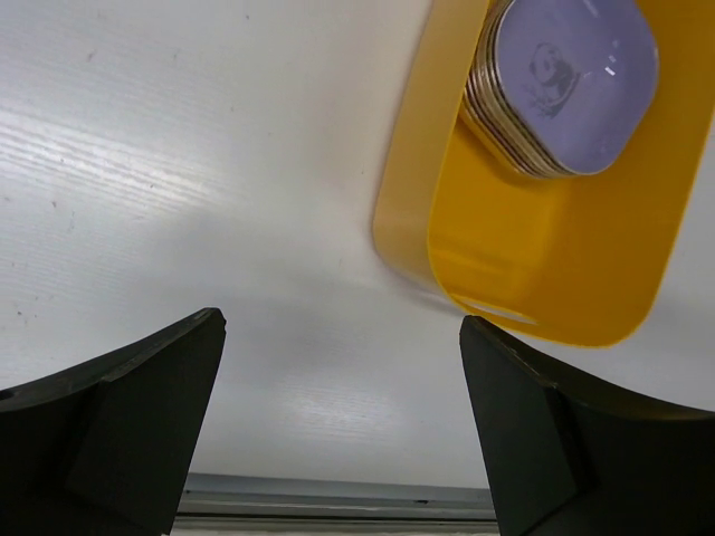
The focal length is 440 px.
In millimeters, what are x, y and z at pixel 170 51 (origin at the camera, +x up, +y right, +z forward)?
(147, -125, 291)

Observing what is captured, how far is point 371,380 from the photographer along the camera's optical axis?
14.79 inches

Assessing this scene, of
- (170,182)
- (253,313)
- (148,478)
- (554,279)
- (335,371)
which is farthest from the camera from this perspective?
(554,279)

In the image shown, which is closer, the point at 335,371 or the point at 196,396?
the point at 196,396

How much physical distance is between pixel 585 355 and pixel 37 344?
491 mm

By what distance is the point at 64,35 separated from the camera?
269mm

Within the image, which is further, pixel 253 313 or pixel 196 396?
pixel 253 313

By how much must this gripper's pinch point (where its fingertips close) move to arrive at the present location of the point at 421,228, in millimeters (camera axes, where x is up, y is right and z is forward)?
(42, 43, 106)

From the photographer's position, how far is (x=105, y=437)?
0.269ft

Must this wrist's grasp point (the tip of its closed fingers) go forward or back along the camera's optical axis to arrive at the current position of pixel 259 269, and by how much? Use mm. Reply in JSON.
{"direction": "forward", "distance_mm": 180}

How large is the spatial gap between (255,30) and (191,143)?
0.09m

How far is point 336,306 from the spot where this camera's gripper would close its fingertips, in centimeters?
20.7

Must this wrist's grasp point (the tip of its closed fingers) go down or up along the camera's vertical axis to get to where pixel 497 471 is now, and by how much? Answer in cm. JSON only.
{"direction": "down", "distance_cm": 3.4}

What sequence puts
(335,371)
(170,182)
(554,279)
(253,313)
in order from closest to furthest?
1. (170,182)
2. (253,313)
3. (335,371)
4. (554,279)

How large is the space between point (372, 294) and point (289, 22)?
0.21 meters

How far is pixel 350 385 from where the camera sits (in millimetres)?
369

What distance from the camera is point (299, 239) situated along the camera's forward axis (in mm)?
338

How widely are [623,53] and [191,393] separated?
0.42 metres

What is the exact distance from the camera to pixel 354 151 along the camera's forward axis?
1.132 ft

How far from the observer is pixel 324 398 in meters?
0.36

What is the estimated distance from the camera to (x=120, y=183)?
289 mm

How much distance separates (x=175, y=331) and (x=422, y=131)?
0.710 feet

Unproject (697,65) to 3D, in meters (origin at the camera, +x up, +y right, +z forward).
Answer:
(0.160, 0.262, 0.336)

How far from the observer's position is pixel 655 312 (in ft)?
1.64

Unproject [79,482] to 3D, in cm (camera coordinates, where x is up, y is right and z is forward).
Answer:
(-3.6, -4.8, 7.5)

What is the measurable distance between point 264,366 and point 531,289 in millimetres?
251
